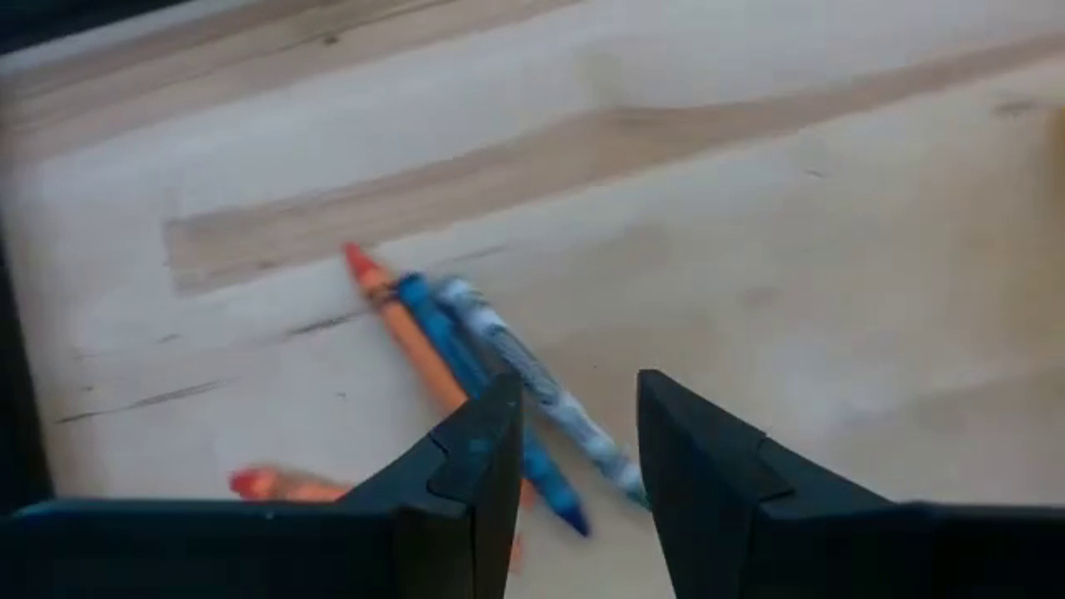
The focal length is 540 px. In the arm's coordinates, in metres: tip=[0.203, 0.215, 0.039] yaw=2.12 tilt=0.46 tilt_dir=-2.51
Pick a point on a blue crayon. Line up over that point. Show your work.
Blue crayon: at (541, 473)
Going straight down, the gripper lands at: (578, 387)
Error right in the image: about -0.011 m
Error up in the image: about -0.024 m
Image right, in the arm's axes = (cos(yaw), sin(yaw)) = (cos(2.12), sin(2.12)) = (-0.522, 0.853)
Image up, in the arm's axes = (-sin(yaw), cos(yaw)) = (-0.853, -0.522)
Move = error right * image right + error up * image up = -0.011 * (-0.522, 0.853) + (-0.024) * (-0.853, -0.522) = (0.026, 0.003) m
Target = tip + move = (0.203, 0.215) + (0.026, 0.003) = (0.229, 0.218) m
Length of the move = sqrt(0.026^2 + 0.003^2) = 0.026 m
Already lined up (within 0.02 m)? 0.026 >= 0.02, so no
